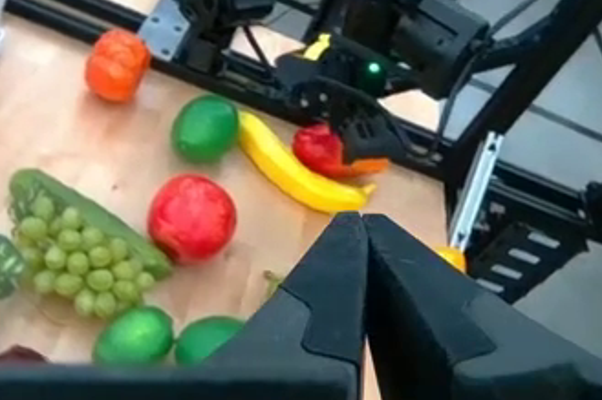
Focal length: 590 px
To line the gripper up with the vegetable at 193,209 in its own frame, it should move 4.4 inches to the left and 7.3 inches down.
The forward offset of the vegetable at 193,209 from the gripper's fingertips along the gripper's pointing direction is 14.8 inches.
